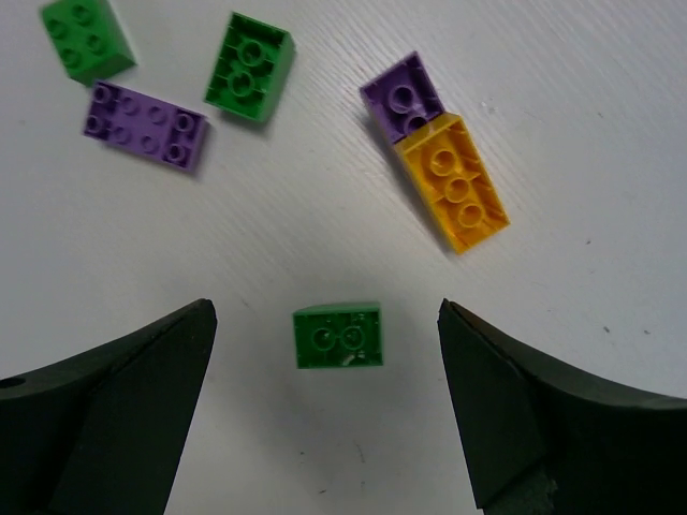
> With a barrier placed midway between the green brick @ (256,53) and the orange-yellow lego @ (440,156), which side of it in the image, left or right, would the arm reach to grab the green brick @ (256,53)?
Left
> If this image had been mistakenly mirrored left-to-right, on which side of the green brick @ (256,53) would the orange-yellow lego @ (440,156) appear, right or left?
Left
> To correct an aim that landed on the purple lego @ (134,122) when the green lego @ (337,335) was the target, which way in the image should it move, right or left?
Right
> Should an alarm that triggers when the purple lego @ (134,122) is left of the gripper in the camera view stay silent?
No
